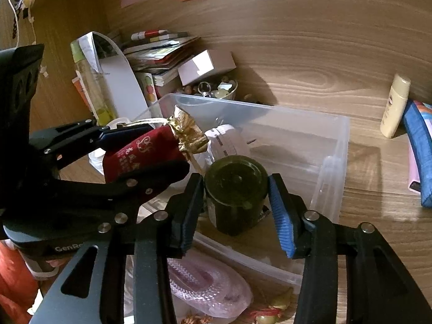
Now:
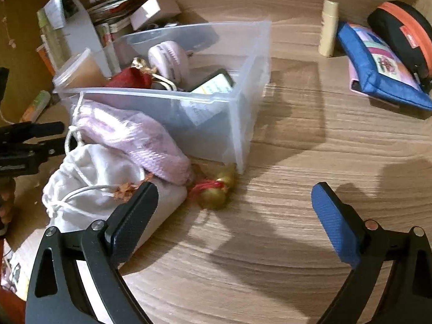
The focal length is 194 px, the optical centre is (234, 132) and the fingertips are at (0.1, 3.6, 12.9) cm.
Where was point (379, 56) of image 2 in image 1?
out of view
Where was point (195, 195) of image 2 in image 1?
[251, 316]
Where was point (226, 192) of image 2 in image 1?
[280, 314]
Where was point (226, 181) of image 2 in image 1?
[282, 308]
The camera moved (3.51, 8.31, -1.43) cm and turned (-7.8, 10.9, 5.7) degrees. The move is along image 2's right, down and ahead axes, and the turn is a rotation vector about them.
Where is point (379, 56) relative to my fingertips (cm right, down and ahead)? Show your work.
Match in image 1: out of view, so can't triangulate
Depth ~ 16.8 cm
Right of the camera ~ 17.2 cm
Down from the camera ~ -8.9 cm
Offset = (right, down, depth) - fingertips = (17.2, -8.9, 16.8) - (0.1, 3.6, 12.9) = (17.1, -12.5, 3.9) cm
Would closing now pinch that exact spot? no
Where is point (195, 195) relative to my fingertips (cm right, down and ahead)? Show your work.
Match in image 1: (251, 316)
Lens distortion: too large to triangulate
Depth ~ 13.6 cm
Right of the camera ~ -2.9 cm
Down from the camera ~ 4.7 cm
Offset = (right, down, depth) - fingertips = (-2.9, 4.7, 13.6) - (0.1, 3.6, 12.9) = (-3.0, 1.1, 0.7) cm
Would closing now pinch that exact spot? maybe
